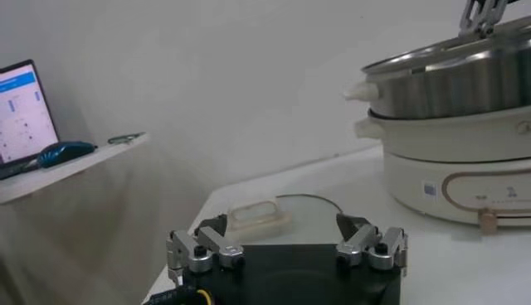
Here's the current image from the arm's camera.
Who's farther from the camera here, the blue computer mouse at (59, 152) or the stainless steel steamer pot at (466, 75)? the blue computer mouse
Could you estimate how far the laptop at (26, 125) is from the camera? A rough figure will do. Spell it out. seventy-one centimetres
